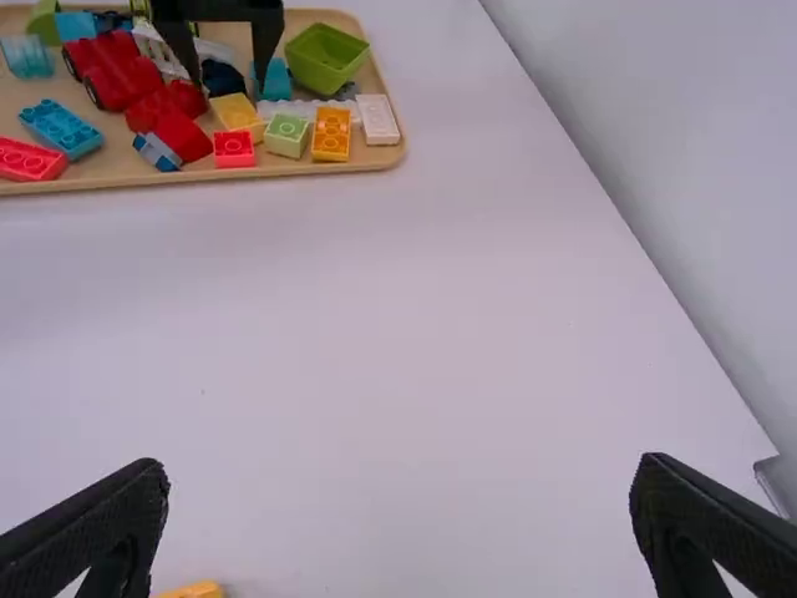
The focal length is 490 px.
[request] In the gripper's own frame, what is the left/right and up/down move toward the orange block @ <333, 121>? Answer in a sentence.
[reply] You'd go 64 millimeters to the left and 29 millimeters up.
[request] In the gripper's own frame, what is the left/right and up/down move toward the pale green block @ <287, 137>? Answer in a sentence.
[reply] You'd go 102 millimeters to the left and 18 millimeters up.
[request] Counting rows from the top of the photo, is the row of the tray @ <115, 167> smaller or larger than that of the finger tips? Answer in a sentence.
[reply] The row number is smaller for the tray @ <115, 167>.
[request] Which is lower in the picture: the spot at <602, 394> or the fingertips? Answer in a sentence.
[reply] The fingertips are lower in the picture.
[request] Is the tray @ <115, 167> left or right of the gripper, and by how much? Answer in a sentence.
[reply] It comes to 240 millimeters to the left.
